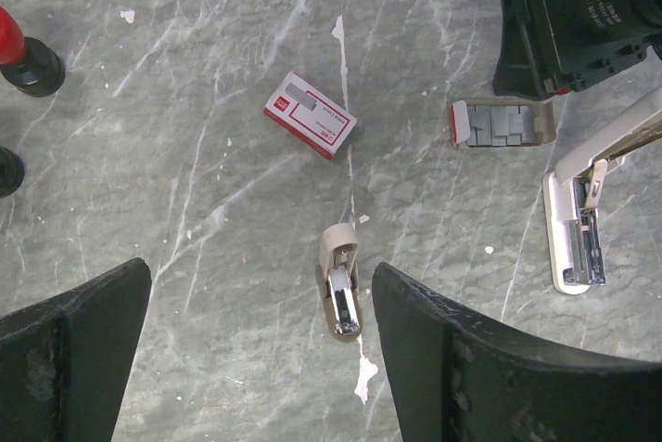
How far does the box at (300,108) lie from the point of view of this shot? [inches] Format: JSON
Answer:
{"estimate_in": 12.7}
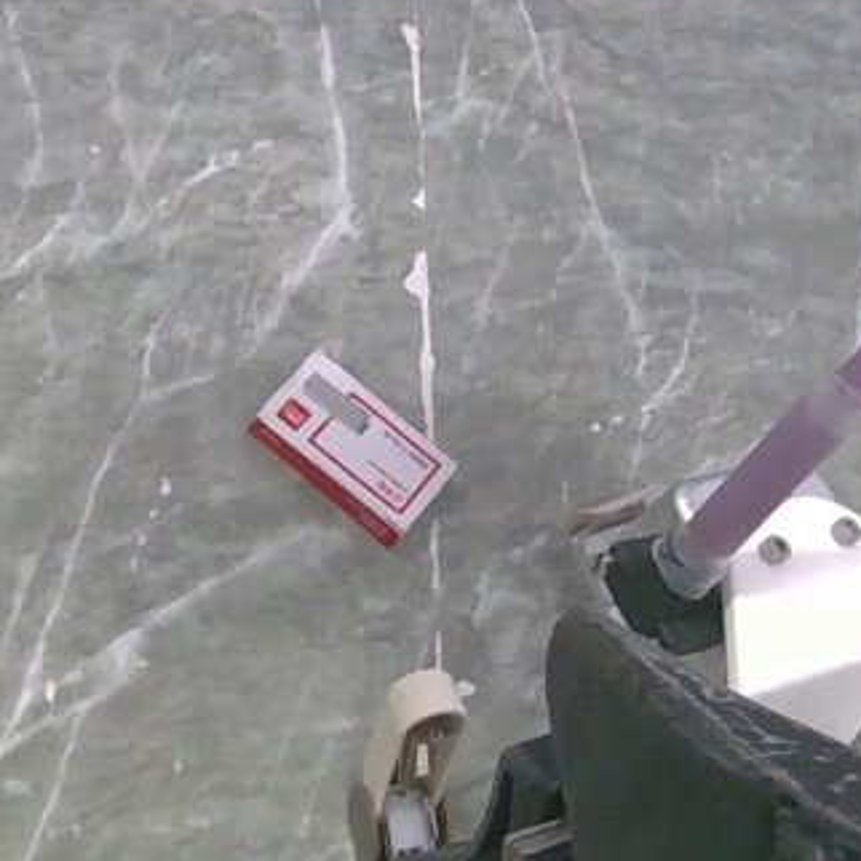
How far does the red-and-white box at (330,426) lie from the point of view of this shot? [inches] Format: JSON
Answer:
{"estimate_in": 16.5}
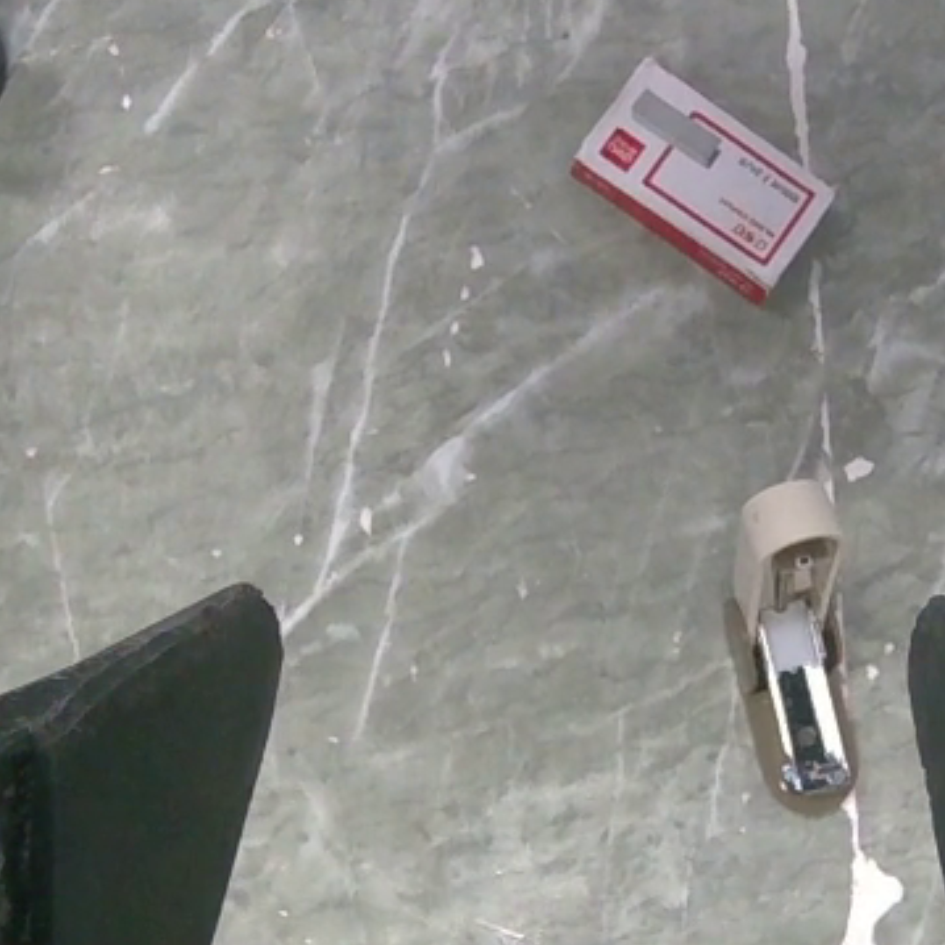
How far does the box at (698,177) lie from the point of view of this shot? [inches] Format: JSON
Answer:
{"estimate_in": 12.8}
